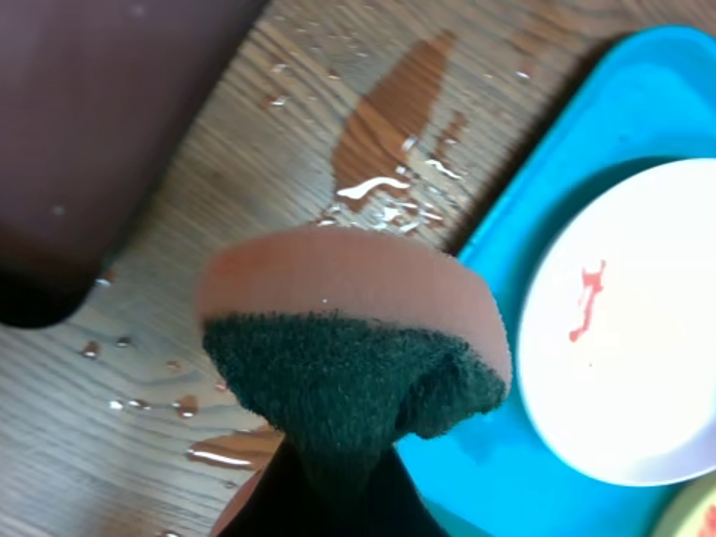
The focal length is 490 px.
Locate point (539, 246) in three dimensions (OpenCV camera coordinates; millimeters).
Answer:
(99, -12, 269)

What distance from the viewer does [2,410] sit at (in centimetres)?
23.2

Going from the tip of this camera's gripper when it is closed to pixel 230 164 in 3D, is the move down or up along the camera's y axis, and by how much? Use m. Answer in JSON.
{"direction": "up", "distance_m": 0.084}

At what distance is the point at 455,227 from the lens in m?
0.261

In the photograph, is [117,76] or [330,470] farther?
[117,76]

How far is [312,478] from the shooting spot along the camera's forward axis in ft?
0.225

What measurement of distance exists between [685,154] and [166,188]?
0.278 meters

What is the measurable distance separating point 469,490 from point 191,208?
22.8cm

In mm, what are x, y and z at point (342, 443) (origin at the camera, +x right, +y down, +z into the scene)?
(-2, 25, 68)

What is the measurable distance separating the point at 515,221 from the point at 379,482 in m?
0.220

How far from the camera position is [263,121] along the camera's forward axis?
230mm

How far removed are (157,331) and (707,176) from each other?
0.304 m

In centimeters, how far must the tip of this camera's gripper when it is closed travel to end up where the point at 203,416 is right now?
18.2

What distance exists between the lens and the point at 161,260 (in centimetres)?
23.4

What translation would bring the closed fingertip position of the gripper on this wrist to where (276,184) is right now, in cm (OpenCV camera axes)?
(-3.5, -7.6, 14.3)

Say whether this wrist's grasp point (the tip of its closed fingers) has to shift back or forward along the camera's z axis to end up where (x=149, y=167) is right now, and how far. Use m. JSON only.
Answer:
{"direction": "forward", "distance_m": 0.125}

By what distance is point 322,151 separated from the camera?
239mm

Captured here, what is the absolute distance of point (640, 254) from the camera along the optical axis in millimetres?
279

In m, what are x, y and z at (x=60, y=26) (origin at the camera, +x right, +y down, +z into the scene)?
(-0.128, -0.105, 0.201)

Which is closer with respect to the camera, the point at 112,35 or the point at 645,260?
the point at 112,35

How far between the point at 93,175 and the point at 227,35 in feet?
0.290

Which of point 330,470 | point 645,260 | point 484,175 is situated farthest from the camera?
point 645,260

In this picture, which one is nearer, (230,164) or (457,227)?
(230,164)

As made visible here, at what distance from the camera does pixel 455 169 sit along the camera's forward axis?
255 mm

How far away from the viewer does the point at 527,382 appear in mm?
275

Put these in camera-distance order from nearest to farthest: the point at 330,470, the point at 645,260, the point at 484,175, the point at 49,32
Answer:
the point at 330,470 → the point at 49,32 → the point at 484,175 → the point at 645,260

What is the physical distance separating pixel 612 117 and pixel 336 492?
0.262 meters
